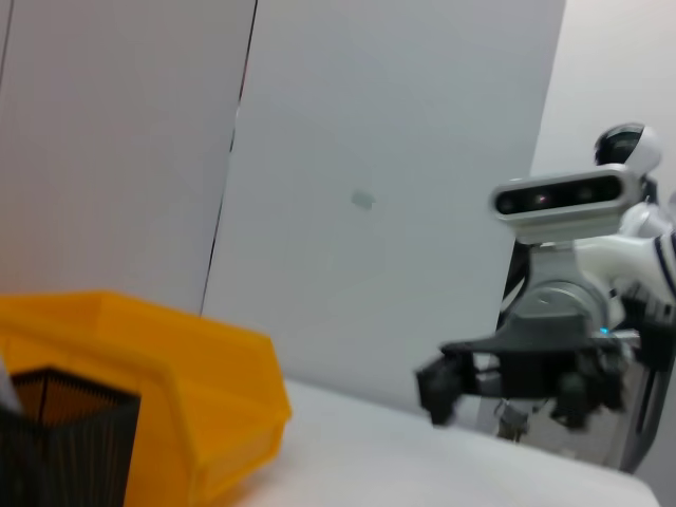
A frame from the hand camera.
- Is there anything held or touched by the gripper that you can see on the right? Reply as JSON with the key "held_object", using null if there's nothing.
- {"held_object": null}
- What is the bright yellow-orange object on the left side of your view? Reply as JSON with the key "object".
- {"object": "plastic bin"}
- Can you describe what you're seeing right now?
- A robot arm with a camera mounted above its gripper is on the right of a white table, with a yellow-orange plastic bin and a black ribbed container on the left and pale panels behind.
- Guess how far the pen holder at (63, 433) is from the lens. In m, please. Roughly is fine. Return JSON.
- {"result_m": 0.32}
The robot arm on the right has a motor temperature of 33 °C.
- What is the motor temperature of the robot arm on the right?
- The motor temperature of the robot arm on the right is 33 °C.
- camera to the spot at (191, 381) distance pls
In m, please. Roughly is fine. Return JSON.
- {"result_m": 0.56}
